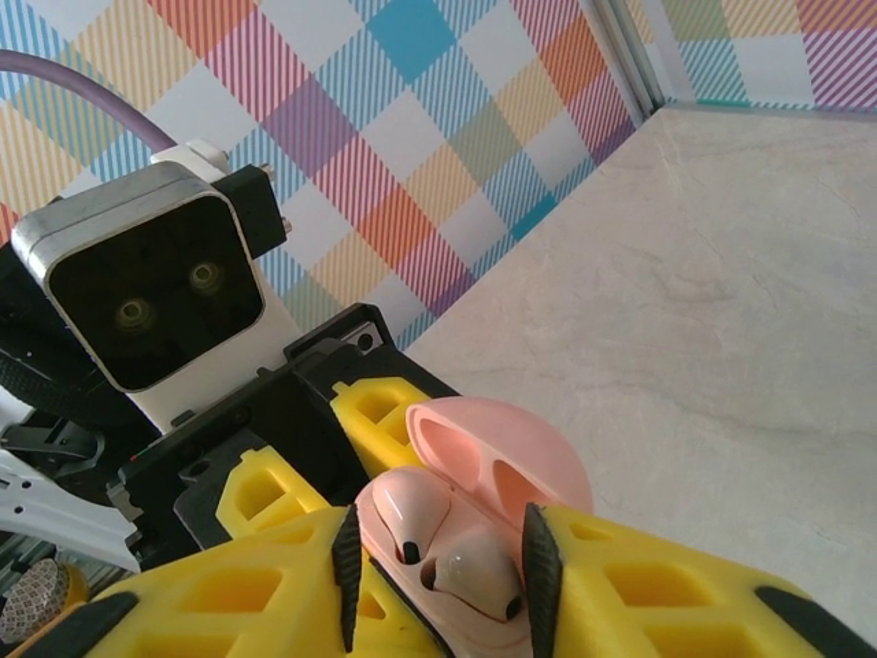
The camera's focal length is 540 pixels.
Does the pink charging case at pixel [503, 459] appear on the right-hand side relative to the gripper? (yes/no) Yes.
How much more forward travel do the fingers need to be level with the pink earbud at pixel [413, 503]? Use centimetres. 1.0
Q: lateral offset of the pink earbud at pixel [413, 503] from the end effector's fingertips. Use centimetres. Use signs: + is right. -0.5
